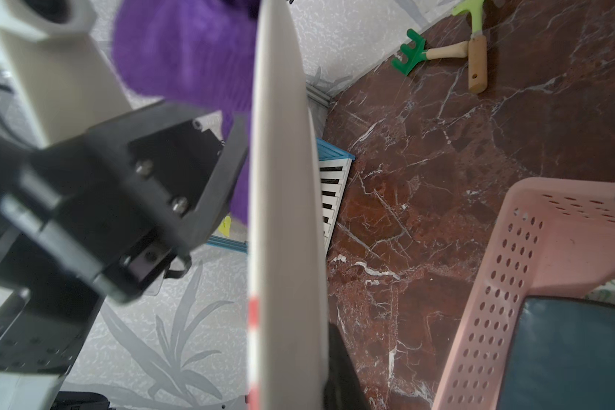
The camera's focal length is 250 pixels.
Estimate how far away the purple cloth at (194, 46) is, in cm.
6.3
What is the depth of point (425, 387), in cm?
32.4
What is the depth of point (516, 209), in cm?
23.7
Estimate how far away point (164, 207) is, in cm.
11.5
